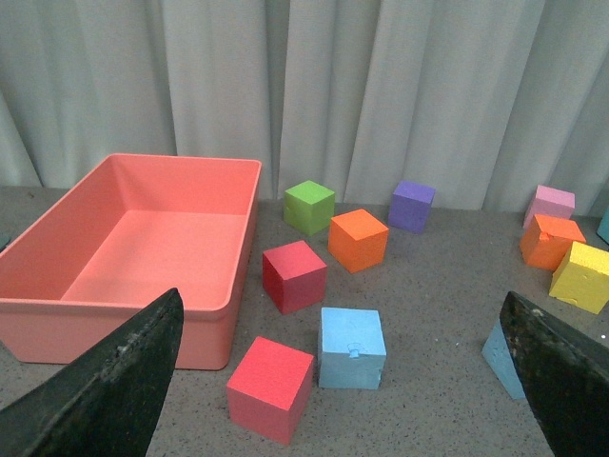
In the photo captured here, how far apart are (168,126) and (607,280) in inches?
27.52

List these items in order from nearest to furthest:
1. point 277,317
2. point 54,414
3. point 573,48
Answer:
point 54,414 < point 277,317 < point 573,48

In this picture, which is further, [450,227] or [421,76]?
[450,227]

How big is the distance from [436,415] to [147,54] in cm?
63.6

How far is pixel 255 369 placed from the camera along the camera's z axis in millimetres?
337

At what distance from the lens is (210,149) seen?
0.674 m

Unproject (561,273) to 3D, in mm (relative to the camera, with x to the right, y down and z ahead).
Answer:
(349, 54, 509)

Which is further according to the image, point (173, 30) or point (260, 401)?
point (173, 30)

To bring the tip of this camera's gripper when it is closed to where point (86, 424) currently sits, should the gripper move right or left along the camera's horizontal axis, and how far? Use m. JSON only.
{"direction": "left", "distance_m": 0.046}

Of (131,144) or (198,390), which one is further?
(131,144)

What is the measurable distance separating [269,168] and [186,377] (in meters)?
0.406

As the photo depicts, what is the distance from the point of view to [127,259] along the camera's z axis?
0.545 m

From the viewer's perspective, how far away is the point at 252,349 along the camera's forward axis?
35.5 centimetres

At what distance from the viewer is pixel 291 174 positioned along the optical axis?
0.688m

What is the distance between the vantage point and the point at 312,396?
382 mm

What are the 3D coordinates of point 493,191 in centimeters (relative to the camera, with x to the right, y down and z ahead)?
(35.8, -8.0, 71.3)

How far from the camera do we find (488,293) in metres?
0.529

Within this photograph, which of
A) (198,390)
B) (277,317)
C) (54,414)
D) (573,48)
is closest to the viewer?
(54,414)

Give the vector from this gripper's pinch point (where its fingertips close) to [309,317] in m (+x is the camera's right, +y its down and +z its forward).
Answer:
(-0.003, 0.085, 0.372)

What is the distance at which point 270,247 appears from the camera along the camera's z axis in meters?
0.593

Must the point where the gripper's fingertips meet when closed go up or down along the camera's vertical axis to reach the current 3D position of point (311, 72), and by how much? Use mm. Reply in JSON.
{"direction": "up", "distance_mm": 266}

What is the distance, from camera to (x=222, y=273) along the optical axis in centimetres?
53.1

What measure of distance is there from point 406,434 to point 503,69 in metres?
0.533

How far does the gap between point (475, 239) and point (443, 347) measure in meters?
0.267

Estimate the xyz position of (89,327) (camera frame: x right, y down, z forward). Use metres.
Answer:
(-0.199, 0.088, 0.351)

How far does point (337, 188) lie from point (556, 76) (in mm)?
392

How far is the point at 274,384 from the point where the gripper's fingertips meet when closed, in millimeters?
251
